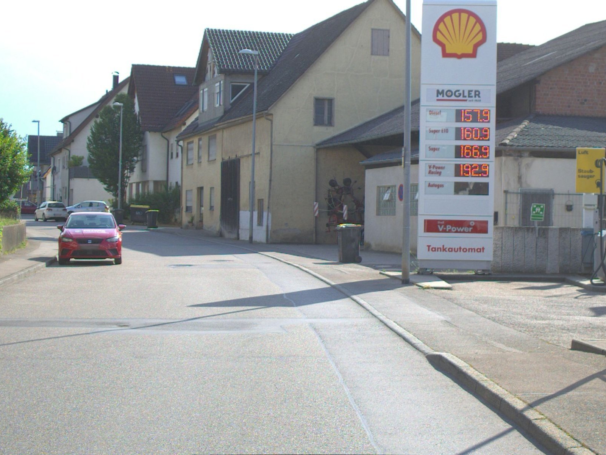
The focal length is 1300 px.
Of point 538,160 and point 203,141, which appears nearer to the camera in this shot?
point 538,160

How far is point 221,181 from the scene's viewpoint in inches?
2728

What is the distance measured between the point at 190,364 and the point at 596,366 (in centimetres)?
404

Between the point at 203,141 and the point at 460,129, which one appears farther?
the point at 203,141

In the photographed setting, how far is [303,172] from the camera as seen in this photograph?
56330mm

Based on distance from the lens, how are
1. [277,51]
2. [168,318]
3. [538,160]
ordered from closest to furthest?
[168,318] < [538,160] < [277,51]

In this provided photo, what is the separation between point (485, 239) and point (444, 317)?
1081 cm

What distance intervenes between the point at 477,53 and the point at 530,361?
17516mm

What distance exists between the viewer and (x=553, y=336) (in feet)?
52.0

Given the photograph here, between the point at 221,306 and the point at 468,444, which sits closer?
the point at 468,444

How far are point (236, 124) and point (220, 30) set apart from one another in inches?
285

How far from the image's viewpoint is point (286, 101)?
56.3 metres

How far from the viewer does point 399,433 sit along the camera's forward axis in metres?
8.97

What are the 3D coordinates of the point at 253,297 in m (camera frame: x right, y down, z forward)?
(-0.89, 1.23, 23.15)

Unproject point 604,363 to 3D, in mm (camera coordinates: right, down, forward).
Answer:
(2813, 1255, 12140)

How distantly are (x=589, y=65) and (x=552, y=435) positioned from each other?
38.8m

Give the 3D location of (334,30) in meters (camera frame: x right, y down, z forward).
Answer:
(1.56, -9.60, 63.71)

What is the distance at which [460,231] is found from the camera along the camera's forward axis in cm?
2914

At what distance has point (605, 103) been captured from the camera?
45.8m

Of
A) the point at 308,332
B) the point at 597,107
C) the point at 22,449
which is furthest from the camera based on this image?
the point at 597,107

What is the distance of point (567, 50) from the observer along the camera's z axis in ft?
176

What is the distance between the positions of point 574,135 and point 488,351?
26.0m

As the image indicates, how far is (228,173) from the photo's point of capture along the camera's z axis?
67.4m
